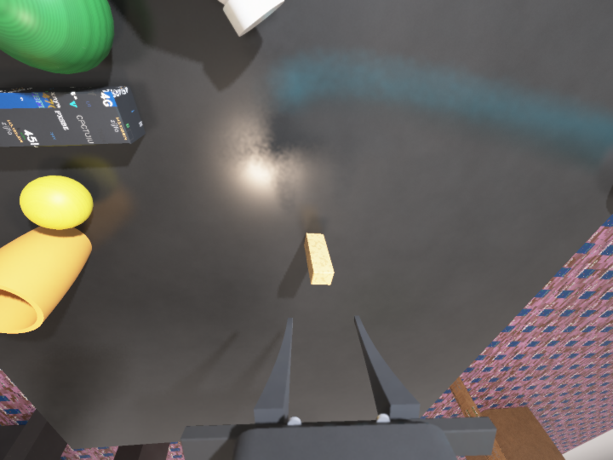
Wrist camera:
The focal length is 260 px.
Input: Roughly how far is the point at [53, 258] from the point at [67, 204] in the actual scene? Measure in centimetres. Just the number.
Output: 4.8
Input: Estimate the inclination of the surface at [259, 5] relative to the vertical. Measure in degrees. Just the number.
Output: 82
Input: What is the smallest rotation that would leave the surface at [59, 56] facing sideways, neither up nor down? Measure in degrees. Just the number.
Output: 39
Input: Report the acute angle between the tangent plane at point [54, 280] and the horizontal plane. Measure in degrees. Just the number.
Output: 88
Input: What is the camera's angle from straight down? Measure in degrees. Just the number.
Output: 35
